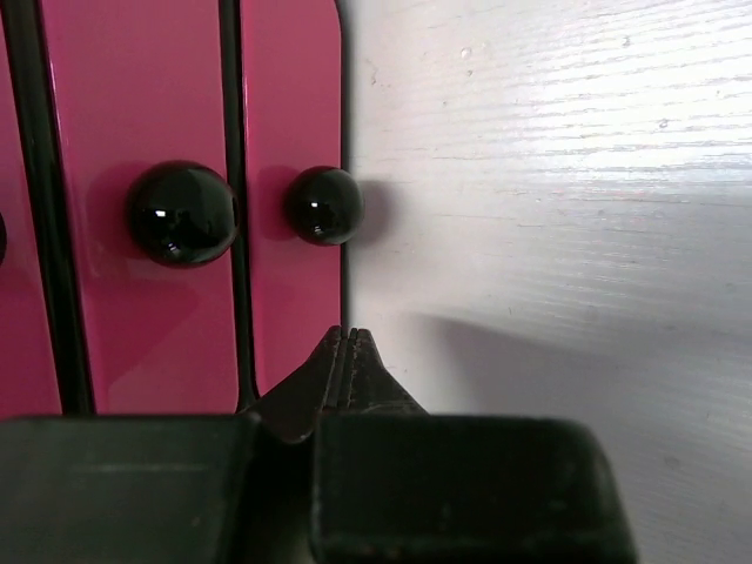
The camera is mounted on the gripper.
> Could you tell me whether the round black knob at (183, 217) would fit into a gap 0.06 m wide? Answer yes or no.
Yes.
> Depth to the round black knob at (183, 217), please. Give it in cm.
Approx. 12.4 cm.
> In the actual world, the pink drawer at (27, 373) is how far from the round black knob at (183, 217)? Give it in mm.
Approx. 54 mm.
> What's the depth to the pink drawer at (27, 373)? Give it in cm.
Approx. 11.4 cm.
